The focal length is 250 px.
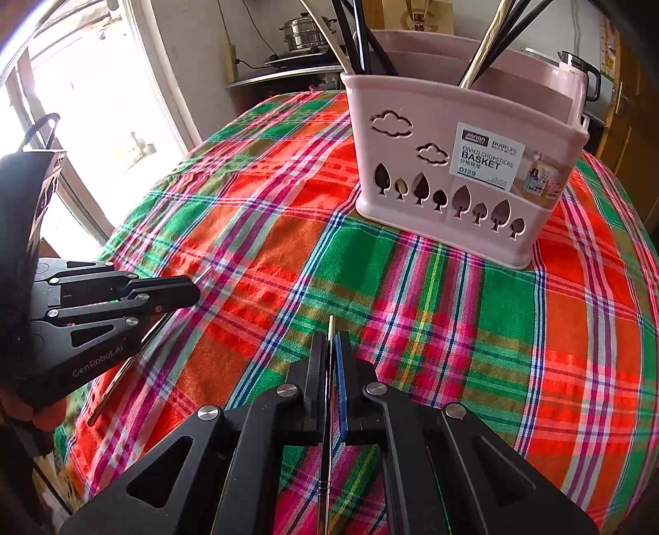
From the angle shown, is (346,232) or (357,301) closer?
(357,301)

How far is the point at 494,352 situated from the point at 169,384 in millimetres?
204

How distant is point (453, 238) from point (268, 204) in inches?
6.05

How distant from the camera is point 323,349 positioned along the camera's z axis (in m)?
0.101

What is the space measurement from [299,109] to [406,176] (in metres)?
0.338

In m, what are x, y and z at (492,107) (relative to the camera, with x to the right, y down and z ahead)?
(0.079, -0.081, 0.081)

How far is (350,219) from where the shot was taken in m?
0.187

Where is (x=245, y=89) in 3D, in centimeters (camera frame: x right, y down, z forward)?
(-46.4, -106.1, 109.2)

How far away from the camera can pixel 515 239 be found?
0.437 ft

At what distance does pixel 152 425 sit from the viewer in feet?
0.383

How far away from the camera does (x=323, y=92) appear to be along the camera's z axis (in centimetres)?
42.2

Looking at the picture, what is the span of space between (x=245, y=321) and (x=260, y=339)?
0.057ft

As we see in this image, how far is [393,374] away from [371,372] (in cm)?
4.0

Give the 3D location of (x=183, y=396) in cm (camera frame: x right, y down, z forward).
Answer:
(-9.2, 7.7, 13.0)

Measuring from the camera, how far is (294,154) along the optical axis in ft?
0.864

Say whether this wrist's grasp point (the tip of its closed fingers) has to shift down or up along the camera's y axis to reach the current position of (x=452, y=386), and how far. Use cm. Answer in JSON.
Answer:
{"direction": "down", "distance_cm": 2.2}

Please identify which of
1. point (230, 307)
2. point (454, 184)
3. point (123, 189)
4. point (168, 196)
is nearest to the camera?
point (454, 184)

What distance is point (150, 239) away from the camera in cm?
22.8

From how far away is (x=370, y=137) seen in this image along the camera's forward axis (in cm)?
13.9

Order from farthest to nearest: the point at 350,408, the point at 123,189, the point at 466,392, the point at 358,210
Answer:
the point at 123,189 → the point at 358,210 → the point at 466,392 → the point at 350,408

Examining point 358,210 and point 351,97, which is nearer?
point 351,97

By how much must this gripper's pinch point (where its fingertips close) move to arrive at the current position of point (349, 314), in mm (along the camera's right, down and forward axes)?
(12, -14, 18)

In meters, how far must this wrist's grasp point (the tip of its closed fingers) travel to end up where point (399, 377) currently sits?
0.041

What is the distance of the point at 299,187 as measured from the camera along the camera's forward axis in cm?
22.2

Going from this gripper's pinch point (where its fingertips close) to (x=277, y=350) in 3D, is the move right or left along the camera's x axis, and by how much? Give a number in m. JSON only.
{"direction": "left", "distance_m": 0.030}

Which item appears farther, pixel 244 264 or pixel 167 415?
pixel 244 264

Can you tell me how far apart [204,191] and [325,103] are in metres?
0.279
